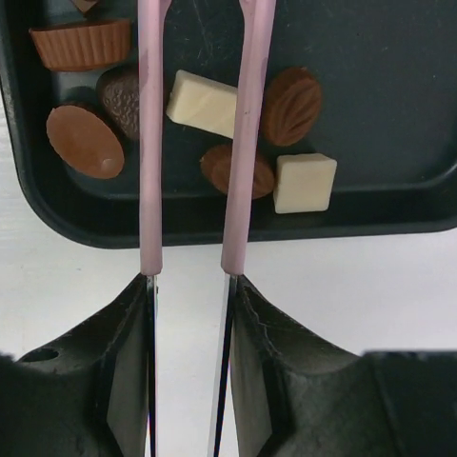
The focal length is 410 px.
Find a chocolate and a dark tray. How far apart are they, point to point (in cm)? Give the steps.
Chocolate: pixel (293, 97), depth ≈ 17.8 cm
Dark tray: pixel (439, 71), depth ≈ 19.8 cm
Difference across the image ≈ 7.8 cm
Depth difference = 19.8 - 17.8 = 2.0 cm
Total distance = √(difference across the image² + depth difference²) = √(7.8² + 2.0²) = 8.1 cm
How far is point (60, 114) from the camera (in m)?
0.16
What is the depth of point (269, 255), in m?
0.24
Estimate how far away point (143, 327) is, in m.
0.10
